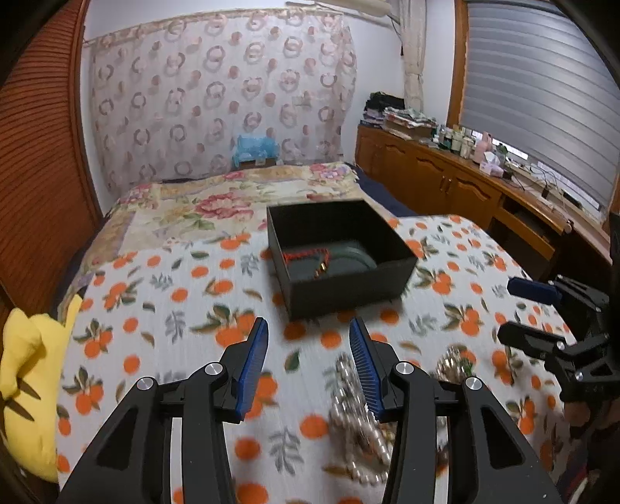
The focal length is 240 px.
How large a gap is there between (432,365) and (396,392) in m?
0.16

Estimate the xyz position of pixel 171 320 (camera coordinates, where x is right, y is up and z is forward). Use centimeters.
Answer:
(-14.0, -5.8, 20.9)

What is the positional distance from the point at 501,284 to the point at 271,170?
4.214ft

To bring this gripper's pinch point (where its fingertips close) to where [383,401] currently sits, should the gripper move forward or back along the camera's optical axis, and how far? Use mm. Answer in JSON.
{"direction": "back", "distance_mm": 66}

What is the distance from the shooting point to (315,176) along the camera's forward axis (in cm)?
131.3

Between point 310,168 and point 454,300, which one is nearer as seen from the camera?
point 454,300

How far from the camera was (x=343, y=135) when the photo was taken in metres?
2.03

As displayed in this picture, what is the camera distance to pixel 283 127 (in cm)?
181.1

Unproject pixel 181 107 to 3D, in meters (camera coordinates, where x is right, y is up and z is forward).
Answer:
(-1.013, 1.230, 1.379)

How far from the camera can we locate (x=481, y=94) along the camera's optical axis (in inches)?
43.58

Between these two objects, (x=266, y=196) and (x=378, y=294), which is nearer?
(x=378, y=294)

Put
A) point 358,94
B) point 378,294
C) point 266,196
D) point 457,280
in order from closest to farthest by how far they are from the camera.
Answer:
point 378,294
point 457,280
point 266,196
point 358,94

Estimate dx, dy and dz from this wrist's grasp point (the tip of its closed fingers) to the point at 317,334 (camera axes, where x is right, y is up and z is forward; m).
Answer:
(0.008, -0.030, 0.083)

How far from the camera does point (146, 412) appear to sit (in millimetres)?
48

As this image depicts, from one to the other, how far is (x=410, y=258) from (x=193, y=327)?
0.23 metres

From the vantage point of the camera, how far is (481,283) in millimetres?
275

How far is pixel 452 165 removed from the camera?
1.20 meters

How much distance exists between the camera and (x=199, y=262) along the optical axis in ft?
0.90

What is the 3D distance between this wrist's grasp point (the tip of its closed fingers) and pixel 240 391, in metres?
0.07

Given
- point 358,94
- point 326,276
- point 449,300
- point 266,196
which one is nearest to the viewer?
point 326,276

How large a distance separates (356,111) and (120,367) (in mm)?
2412

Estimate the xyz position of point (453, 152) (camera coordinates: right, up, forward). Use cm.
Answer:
(107.7, 83.6, 140.3)

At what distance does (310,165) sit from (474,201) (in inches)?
40.23

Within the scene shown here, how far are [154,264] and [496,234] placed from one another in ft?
5.11

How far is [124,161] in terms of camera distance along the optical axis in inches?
55.56

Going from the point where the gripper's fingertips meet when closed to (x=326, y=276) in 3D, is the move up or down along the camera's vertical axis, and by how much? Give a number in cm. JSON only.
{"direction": "up", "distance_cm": 2.5}

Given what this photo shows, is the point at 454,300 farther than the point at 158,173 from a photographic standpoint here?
No
